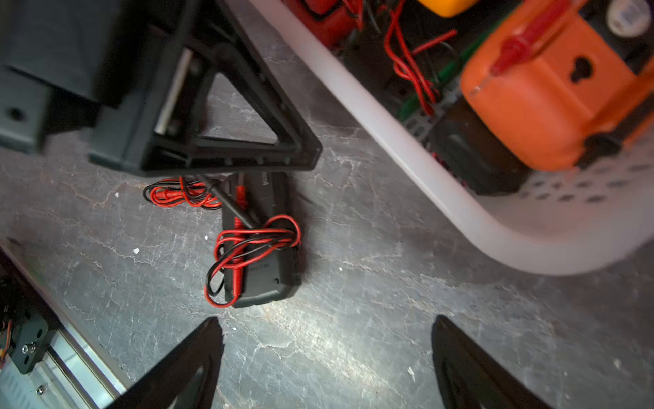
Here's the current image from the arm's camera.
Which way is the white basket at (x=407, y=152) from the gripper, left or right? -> Right, that's it.
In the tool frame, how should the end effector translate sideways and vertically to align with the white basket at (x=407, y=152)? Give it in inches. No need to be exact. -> Move the gripper 2 inches to the right and 2 inches up.
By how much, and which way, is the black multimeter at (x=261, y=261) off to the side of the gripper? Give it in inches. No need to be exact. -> Just about 2 inches to the left.
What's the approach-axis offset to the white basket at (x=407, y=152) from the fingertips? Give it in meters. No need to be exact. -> Estimated 0.05 meters.
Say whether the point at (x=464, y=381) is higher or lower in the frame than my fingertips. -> In the frame, the point at (x=464, y=381) appears lower than the fingertips.
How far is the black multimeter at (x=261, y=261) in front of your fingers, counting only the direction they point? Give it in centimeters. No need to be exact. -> Still 9 centimeters.
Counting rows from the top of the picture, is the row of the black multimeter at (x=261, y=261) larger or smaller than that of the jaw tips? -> The row number is smaller for the black multimeter at (x=261, y=261).
